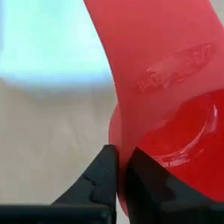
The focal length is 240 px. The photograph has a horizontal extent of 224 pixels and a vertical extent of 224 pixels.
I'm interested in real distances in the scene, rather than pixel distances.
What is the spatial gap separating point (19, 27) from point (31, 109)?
99 mm

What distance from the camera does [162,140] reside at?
0.136 m

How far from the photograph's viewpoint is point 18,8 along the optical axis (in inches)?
11.09

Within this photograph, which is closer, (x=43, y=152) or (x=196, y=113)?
(x=196, y=113)

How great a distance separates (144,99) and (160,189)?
0.043 meters

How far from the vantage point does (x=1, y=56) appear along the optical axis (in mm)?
270

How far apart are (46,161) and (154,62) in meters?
0.193

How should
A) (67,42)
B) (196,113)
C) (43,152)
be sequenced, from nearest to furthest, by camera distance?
(196,113) → (43,152) → (67,42)

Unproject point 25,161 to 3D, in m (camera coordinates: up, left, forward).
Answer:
(-0.054, 0.093, 0.255)

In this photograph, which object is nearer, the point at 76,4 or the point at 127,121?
the point at 127,121

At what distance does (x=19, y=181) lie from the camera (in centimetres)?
25.0

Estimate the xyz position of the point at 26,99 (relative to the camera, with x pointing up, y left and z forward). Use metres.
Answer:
(0.014, 0.096, 0.266)

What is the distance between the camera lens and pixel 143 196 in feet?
0.227

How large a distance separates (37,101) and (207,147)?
0.190 m

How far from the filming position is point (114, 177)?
0.238ft

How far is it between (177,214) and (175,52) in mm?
73

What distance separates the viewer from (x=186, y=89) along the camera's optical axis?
10.3 centimetres

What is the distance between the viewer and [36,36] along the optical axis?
0.278 meters

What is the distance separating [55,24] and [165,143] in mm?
214

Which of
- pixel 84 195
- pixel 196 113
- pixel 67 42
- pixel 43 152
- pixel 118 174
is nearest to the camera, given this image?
pixel 84 195

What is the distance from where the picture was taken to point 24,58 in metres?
0.273

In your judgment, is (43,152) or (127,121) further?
(43,152)

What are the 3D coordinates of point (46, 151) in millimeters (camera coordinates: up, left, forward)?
(-43, 72, 259)
